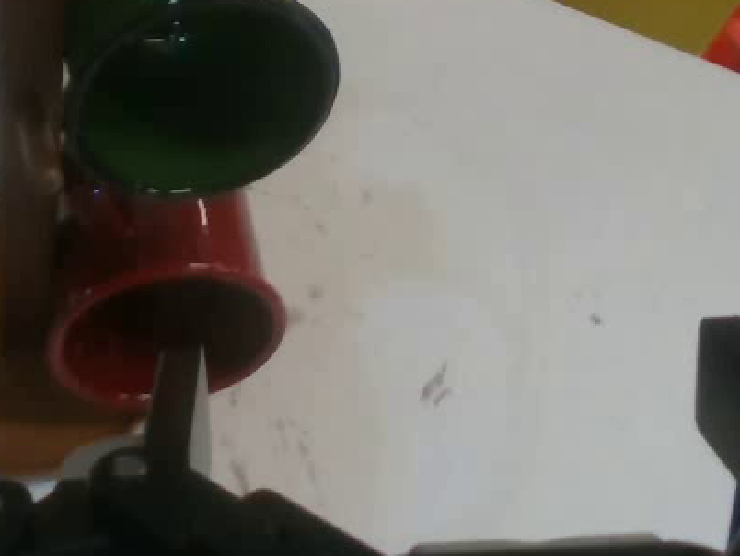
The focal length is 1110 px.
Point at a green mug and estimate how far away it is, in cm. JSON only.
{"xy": [201, 70], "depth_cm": 40.8}
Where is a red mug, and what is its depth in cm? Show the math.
Location: (157, 271)
Edge pixels: (58, 292), (284, 306)
Size in the image = √((284 − 58)² + (306 − 292)²) = 226 px
True size ≈ 8.9 cm
Depth = focal length × true size / size in the image = 1110 × 8.9 / 226 = 43.7 cm
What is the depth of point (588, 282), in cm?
59.7
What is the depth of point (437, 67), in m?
0.675
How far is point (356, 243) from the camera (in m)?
0.590
